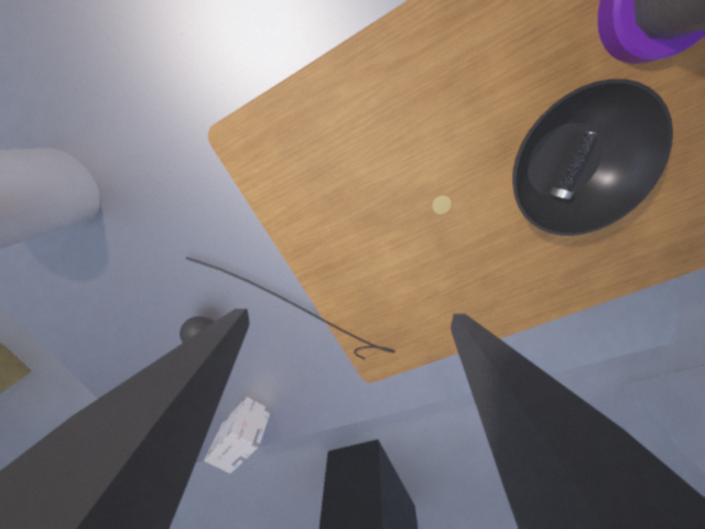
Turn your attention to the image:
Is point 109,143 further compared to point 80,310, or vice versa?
point 80,310

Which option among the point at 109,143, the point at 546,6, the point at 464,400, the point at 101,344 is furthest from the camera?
the point at 464,400

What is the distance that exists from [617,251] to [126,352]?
64.1cm

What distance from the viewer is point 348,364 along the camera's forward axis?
1.353 ft

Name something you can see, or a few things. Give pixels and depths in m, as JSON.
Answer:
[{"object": "ball", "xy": [193, 326], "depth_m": 0.357}, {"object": "bowl", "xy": [607, 163], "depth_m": 0.284}, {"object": "box", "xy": [238, 435], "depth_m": 0.395}, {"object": "coin", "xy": [441, 204], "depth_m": 0.312}]

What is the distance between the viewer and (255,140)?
11.58 inches

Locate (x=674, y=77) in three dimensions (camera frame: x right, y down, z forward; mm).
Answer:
(286, -166, 261)

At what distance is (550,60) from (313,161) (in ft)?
0.757

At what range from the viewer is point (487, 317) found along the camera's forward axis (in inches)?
14.57

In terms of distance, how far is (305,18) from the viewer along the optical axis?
0.835 feet

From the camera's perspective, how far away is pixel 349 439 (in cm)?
143.1

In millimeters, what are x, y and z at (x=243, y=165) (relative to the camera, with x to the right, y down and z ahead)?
(-113, -102, 305)

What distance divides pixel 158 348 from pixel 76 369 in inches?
5.61

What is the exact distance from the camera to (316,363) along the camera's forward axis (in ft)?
1.357

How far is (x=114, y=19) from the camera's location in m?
0.260

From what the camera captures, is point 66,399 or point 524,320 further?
point 66,399

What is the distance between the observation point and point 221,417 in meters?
0.467

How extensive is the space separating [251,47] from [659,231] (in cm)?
45.5
